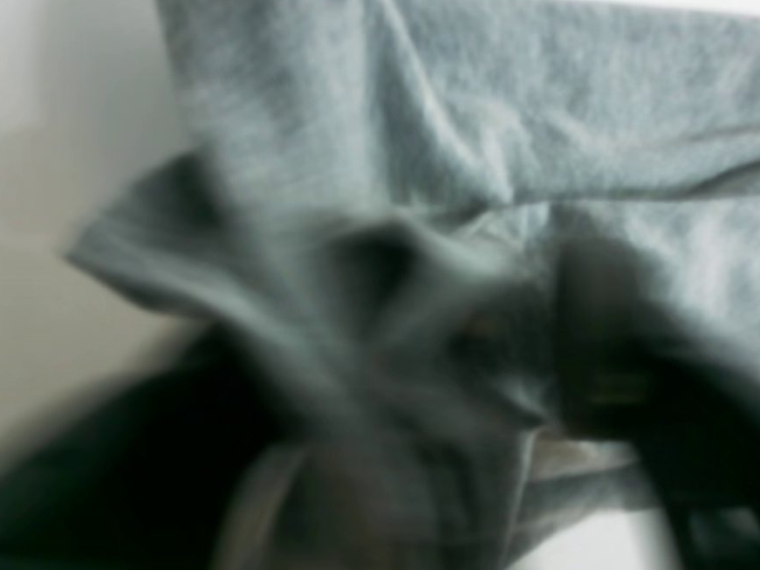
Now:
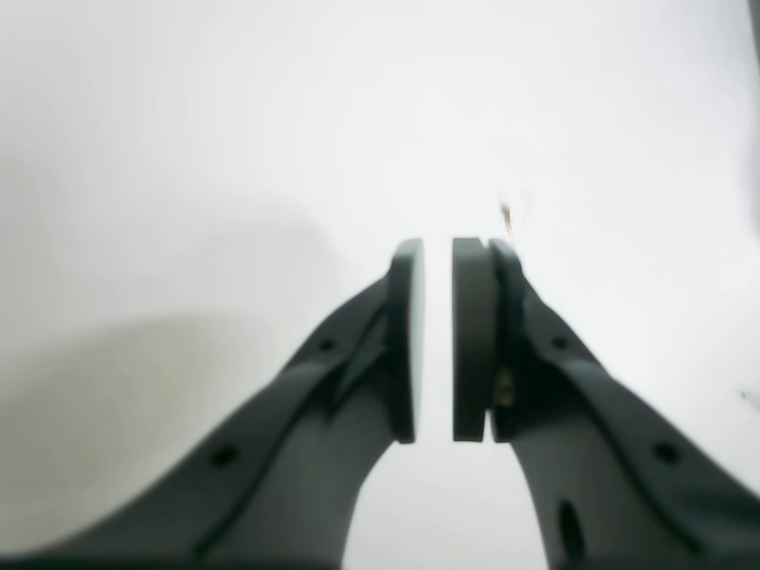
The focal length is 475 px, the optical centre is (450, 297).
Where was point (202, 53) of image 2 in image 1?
out of view
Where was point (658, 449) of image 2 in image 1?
on the gripper
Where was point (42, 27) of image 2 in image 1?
out of view
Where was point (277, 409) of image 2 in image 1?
on the gripper
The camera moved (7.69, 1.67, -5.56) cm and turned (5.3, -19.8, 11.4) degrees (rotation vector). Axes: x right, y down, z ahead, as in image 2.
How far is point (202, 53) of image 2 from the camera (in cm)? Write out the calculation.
Same point in image 1: out of view, so can't triangulate
Estimated depth ≈ 18.4 cm
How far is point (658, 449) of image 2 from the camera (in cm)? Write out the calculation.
Same point in image 1: it moves with the camera, so can't triangulate
Estimated depth ≈ 6.3 cm
